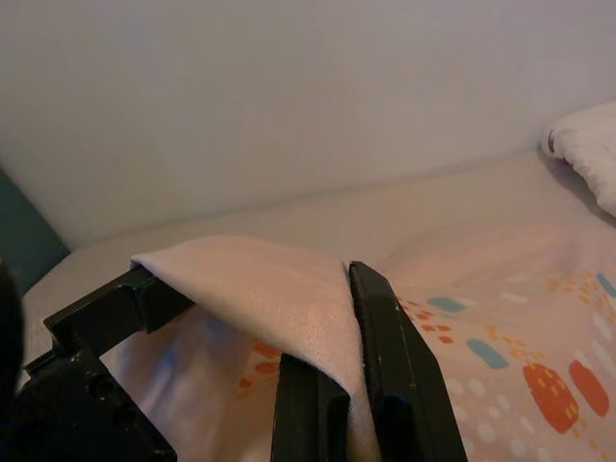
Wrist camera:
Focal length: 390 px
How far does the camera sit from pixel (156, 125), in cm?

Pixel (156, 125) sits 88.3cm from the camera.

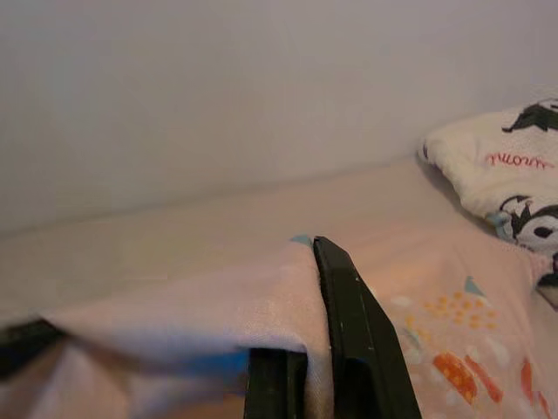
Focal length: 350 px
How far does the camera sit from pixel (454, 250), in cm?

Pixel (454, 250) sits 45.4cm from the camera.

